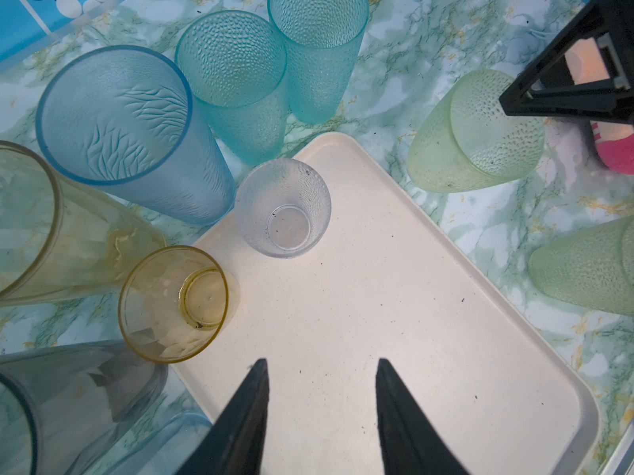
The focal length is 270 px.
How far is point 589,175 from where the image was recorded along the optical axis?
30.9 centimetres

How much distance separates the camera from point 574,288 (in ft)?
0.771

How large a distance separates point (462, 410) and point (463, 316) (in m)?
0.081

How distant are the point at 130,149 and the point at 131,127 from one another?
18mm

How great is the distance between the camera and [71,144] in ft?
0.524

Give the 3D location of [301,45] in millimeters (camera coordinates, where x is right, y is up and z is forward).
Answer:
(-11, 133, 188)

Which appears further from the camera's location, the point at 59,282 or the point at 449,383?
the point at 449,383

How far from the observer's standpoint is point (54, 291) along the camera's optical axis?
155mm

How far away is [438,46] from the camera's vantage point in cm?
32.9

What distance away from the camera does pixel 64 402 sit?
14.1cm

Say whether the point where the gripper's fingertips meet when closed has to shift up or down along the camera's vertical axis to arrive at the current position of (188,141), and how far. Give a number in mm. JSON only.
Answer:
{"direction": "up", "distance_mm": 97}

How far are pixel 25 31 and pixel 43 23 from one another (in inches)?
0.86

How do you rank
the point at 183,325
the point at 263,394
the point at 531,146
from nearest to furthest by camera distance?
the point at 263,394
the point at 531,146
the point at 183,325

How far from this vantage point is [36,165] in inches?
5.69

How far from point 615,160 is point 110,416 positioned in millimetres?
508

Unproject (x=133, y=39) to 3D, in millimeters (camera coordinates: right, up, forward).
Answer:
(-222, 224, 311)

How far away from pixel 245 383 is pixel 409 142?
0.297 metres

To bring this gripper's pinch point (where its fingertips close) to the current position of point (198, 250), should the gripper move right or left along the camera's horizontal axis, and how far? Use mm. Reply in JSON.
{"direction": "left", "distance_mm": 86}

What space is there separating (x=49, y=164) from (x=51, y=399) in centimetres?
10.9

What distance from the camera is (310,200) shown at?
205 millimetres

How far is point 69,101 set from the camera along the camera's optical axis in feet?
0.516

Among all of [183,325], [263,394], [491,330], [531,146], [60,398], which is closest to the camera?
[263,394]

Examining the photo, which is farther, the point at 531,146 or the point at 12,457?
the point at 531,146

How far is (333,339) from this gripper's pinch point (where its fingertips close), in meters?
0.175

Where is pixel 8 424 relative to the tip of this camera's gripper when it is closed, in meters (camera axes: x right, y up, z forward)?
(-0.132, -0.029, 0.024)

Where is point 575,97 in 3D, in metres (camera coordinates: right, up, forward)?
(0.151, 0.077, 0.148)
